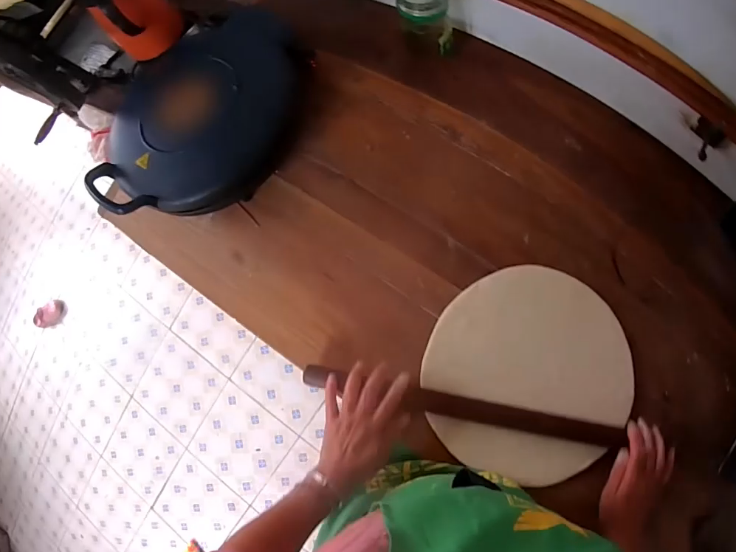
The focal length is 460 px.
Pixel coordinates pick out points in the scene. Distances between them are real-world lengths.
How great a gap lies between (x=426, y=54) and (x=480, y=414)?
20.82 inches

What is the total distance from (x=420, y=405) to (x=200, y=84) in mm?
543

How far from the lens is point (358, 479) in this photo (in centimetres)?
50.6

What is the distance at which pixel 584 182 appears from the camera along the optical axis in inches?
23.52

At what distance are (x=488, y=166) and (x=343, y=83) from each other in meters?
0.258

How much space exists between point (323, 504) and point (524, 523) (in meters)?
0.262

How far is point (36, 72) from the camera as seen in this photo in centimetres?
82.4

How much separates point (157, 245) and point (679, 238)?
0.823m

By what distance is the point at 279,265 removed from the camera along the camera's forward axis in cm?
64.5

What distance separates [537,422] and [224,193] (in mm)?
518

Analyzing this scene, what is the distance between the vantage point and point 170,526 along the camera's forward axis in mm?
1363

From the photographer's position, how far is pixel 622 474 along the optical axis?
0.467 m

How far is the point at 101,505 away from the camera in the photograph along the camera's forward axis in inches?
57.32

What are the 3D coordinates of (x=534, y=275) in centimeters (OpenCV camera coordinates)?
(21.7, -0.6, 57.0)

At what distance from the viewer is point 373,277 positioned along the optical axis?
0.615 metres

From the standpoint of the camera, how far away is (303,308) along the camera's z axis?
24.66 inches

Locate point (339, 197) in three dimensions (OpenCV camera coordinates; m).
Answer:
(-0.039, -0.113, 0.649)

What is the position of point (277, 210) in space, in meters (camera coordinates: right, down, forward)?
(-0.132, -0.099, 0.665)
